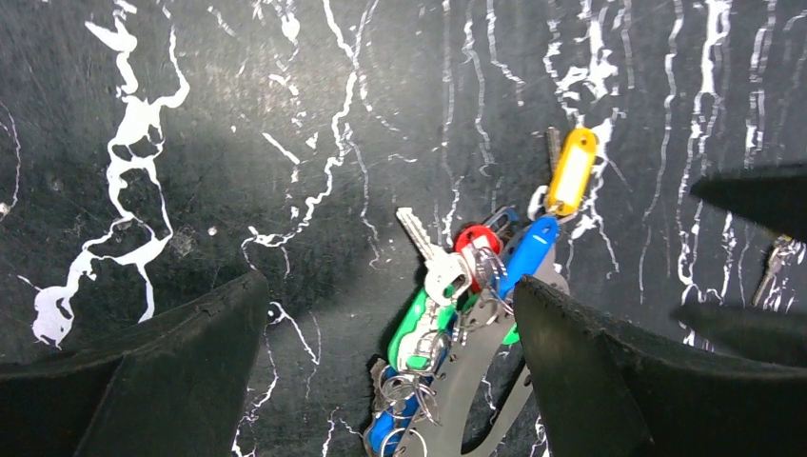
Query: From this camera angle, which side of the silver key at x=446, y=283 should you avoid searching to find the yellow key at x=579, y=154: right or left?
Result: Left.
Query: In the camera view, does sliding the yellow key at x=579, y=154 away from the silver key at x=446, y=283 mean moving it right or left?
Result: Right.
